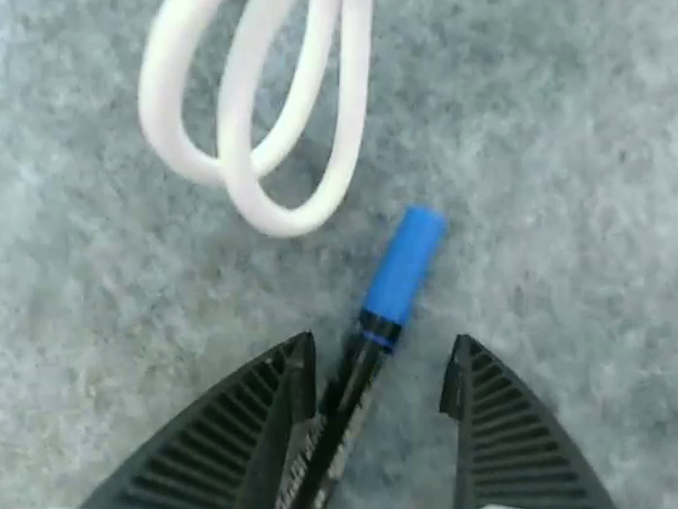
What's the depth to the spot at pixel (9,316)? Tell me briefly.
The spot at pixel (9,316) has a depth from the camera of 12.6 centimetres.
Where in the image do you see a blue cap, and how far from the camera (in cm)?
(401,267), 12.3 centimetres
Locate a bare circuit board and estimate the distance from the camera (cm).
There isn't a bare circuit board in this view.
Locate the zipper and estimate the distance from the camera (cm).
I don't see any zipper in this image.
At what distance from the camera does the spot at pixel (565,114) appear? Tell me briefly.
From the lens, the spot at pixel (565,114) is about 13.6 centimetres away.
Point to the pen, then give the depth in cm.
(350,397), 12.0 centimetres
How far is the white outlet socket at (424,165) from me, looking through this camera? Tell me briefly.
I can't answer that: there isn't a white outlet socket in the photo.
